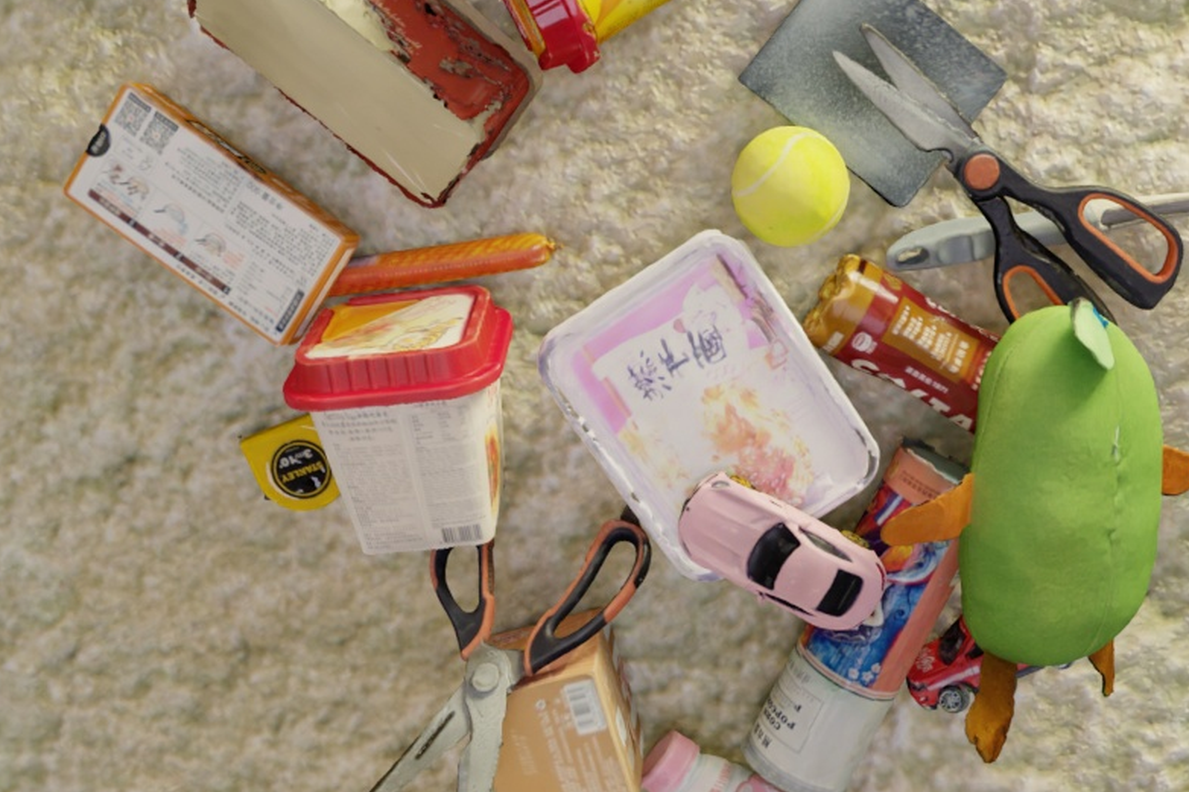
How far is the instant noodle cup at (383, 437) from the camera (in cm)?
78.1
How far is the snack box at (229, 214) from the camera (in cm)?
77.7
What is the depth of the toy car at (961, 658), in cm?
84.2
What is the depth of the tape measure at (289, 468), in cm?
82.3
